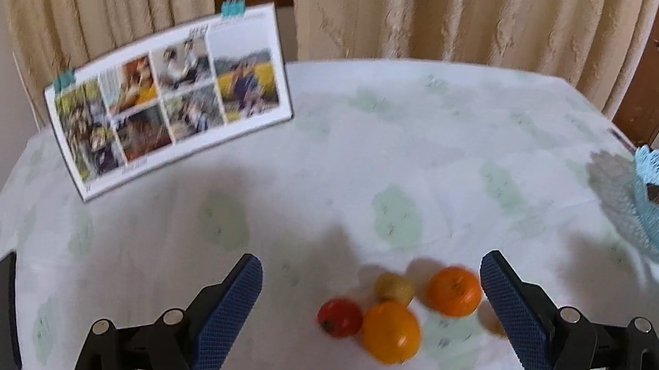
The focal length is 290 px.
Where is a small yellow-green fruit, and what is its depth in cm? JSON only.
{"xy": [394, 287], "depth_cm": 18.4}
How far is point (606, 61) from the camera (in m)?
0.70
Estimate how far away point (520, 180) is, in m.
0.30
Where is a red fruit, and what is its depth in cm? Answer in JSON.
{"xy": [340, 318], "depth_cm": 16.4}
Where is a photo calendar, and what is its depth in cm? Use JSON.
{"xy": [170, 98], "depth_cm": 25.0}
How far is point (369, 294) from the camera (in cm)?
20.0
